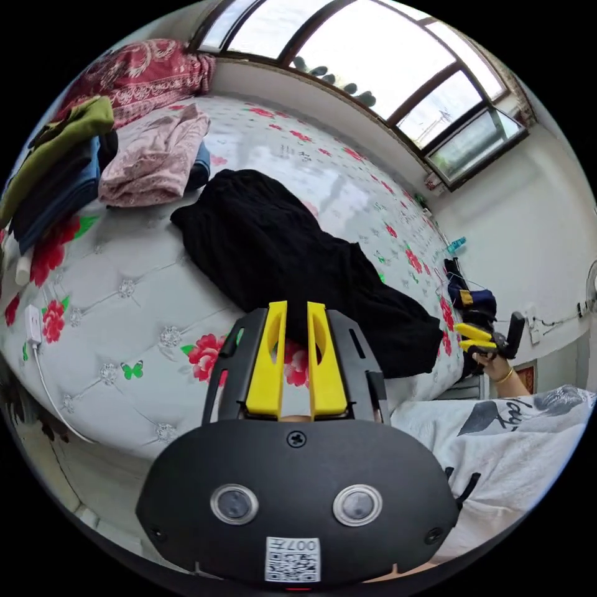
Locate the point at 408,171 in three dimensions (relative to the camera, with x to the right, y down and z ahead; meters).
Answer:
(1.193, -1.455, 1.358)

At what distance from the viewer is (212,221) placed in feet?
0.894

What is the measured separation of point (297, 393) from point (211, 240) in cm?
29.2

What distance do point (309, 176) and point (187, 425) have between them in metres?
0.756

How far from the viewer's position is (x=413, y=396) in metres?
0.400

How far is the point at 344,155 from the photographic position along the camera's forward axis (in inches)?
35.91

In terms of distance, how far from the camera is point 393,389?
1.194ft

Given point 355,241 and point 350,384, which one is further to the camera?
point 355,241

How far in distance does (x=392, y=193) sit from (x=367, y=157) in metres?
0.605

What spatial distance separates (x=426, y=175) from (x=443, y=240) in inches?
31.08

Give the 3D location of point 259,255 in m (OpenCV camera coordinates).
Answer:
(-0.066, -0.079, 0.271)

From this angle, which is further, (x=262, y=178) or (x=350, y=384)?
(x=262, y=178)

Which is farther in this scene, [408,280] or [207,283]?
[408,280]

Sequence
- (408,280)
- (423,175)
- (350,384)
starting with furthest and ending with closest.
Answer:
(423,175), (408,280), (350,384)

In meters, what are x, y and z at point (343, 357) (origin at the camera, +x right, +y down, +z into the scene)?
(0.021, 0.026, 0.082)

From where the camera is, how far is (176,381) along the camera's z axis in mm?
191

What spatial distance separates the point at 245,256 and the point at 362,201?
655 millimetres

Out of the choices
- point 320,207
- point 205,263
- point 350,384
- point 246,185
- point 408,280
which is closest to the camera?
point 350,384

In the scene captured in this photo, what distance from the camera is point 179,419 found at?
171mm

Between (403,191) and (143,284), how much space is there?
204.0cm

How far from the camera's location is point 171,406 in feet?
0.568

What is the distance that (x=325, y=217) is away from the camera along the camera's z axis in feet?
1.568

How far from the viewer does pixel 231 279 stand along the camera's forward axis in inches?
10.41
